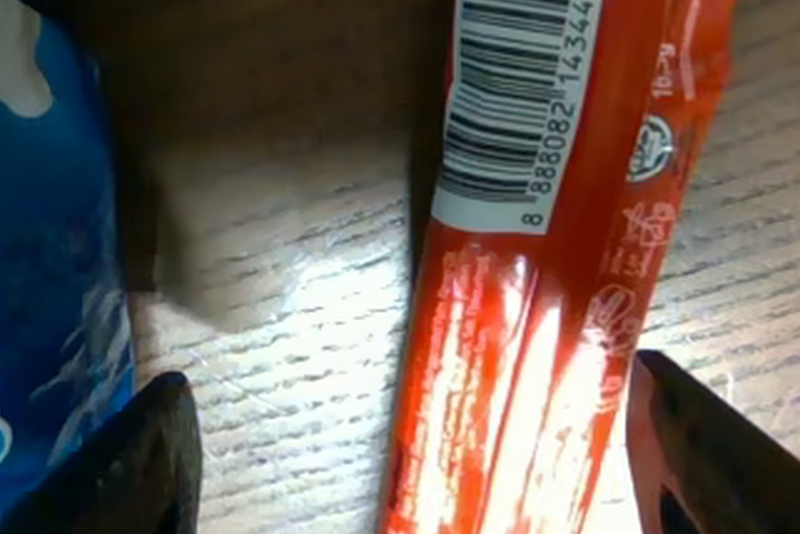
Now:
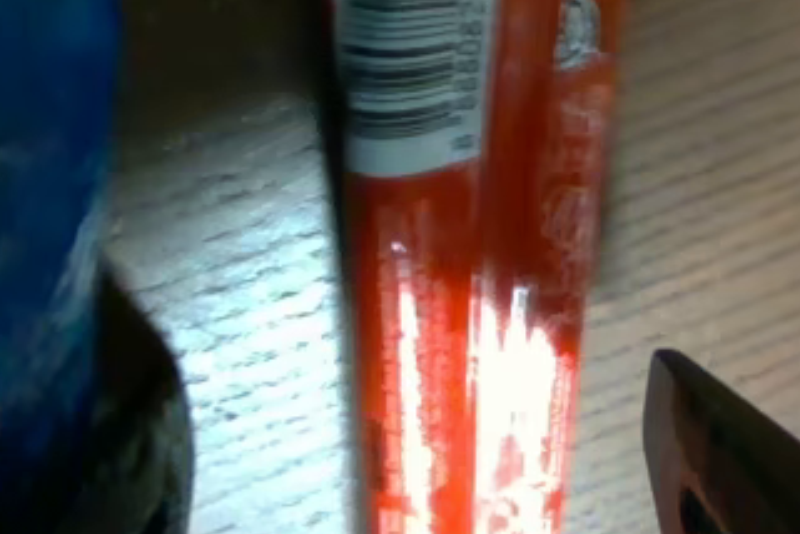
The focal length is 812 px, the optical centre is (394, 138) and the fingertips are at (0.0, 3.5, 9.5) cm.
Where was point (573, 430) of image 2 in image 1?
[583, 517]
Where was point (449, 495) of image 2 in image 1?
out of view
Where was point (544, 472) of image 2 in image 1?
out of view
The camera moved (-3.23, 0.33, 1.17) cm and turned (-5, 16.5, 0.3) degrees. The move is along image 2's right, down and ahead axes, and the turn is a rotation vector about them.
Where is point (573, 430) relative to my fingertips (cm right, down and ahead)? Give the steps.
Same point in image 1: (583, 517)
Lens distortion: small
With the camera's turn undone = (583, 517) rotated by (5, -16.5, -0.3) degrees = (345, 425)
Shift in x = 345 - 573 = -228 px
Pixels from centre = 345 - 394 = -49 px
Depth = (focal length * move right - pixels from centre * move ahead) / shift = (812 * (-3.23) - (-49) * 1.17) / (-228) = (-2622.76 - (-57.33)) / (-228) = -2565.43 / (-228) = 11.3 cm
Right of the camera = (x - centre x) * depth / focal length = (573 - 394) * 11.3 / 812 = 2.5 cm
Down from the camera = (y - centre y) * depth / focal length = (430 - 138) * 11.3 / 812 = 4.1 cm
From the fingertips = (right, down, depth) - fingertips = (2.5, 4.1, 11.3) - (0.0, 3.5, 9.5) = (2.5, 0.6, 1.8) cm
Is that point where the fingertips would close? maybe
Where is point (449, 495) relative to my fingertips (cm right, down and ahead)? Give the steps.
Same point in image 1: out of view, so can't triangulate
Depth by eye ~ 10.1 cm
Right of the camera = (x - centre x) * depth / focal length = (449 - 394) * 10.1 / 812 = 0.7 cm
Down from the camera = (y - centre y) * depth / focal length = (495 - 138) * 10.1 / 812 = 4.4 cm
From the fingertips = (right, down, depth) - fingertips = (0.7, 4.4, 10.1) - (0.0, 3.5, 9.5) = (0.7, 0.9, 0.6) cm
Is that point where the fingertips would close? maybe
